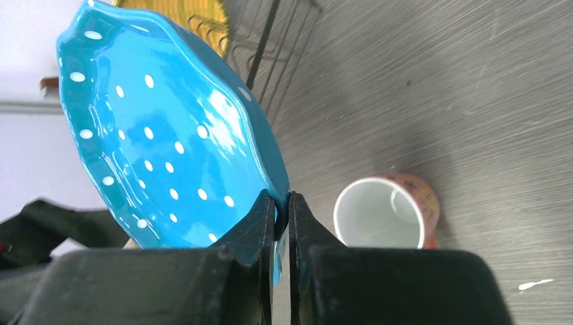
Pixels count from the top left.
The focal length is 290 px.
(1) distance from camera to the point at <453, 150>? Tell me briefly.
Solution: 296mm from the camera.
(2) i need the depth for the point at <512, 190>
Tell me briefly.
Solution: Roughly 267mm.
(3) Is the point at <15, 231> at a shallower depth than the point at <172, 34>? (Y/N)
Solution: N.
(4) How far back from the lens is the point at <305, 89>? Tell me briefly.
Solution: Roughly 411mm.
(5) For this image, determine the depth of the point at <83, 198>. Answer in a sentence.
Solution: It's roughly 802mm from the lens.
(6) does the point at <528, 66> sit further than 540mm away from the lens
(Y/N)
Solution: N.
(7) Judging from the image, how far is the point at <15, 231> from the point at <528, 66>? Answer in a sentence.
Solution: They're about 488mm apart.
